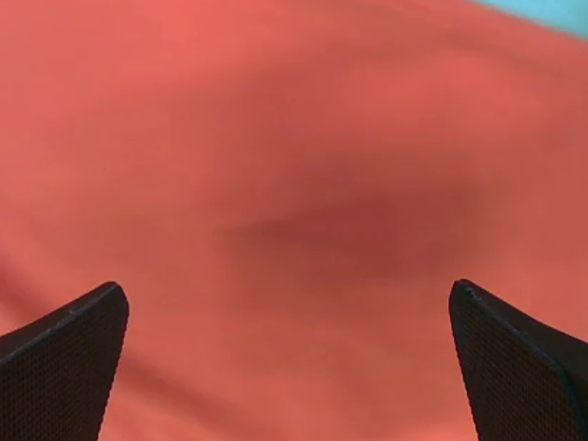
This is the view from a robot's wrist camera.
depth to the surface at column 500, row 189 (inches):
7.2
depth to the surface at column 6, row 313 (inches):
8.9
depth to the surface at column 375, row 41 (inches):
7.0
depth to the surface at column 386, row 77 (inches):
7.0
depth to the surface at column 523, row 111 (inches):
6.9
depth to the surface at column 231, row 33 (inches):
7.2
